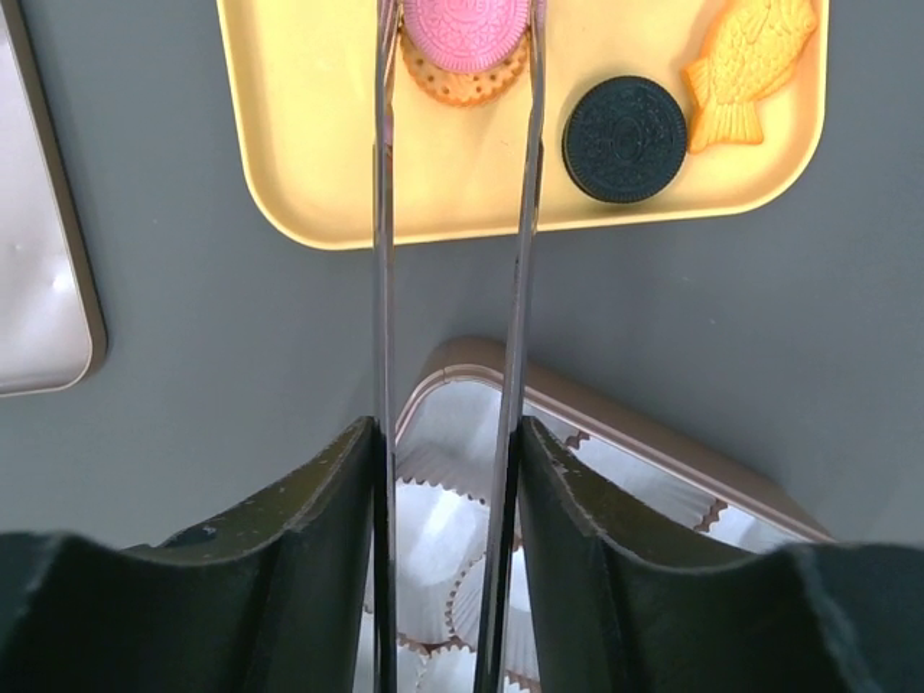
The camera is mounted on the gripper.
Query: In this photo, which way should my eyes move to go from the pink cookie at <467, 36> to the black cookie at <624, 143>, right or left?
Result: right
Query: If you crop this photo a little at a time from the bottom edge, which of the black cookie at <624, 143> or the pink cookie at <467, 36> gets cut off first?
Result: the black cookie
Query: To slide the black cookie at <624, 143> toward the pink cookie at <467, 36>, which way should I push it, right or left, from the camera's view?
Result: left
